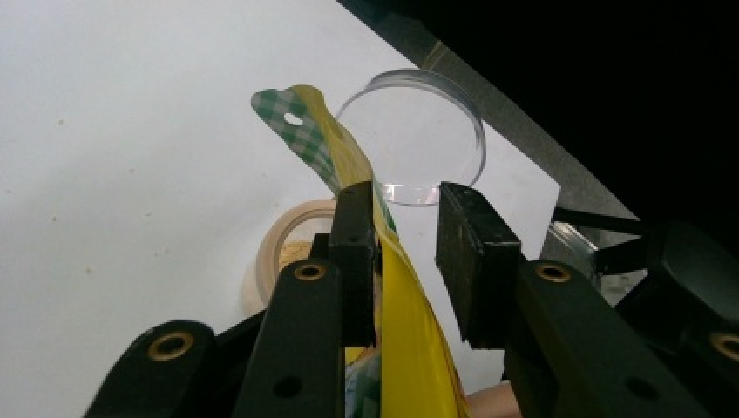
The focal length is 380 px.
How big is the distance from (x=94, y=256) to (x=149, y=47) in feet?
0.589

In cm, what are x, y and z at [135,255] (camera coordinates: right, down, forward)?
(-15.9, 3.2, 25.7)

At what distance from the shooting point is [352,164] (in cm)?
14.6

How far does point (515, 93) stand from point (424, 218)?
93.4cm

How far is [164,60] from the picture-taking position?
31.5 centimetres

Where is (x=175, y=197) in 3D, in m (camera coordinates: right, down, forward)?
(-0.143, -0.008, 0.280)

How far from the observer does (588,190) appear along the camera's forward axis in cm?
149.4

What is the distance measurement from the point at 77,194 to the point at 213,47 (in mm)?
169

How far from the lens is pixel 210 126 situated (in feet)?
1.019

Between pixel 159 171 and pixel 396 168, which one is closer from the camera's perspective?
pixel 396 168

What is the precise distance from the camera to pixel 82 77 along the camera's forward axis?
0.284 metres

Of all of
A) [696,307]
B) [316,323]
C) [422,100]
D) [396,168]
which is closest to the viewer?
[316,323]

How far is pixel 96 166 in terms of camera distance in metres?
0.266

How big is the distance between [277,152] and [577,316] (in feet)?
0.970

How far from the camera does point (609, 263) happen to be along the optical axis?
136.5cm

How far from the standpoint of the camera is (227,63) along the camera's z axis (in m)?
0.338

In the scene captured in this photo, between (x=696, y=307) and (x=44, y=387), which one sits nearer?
(x=44, y=387)
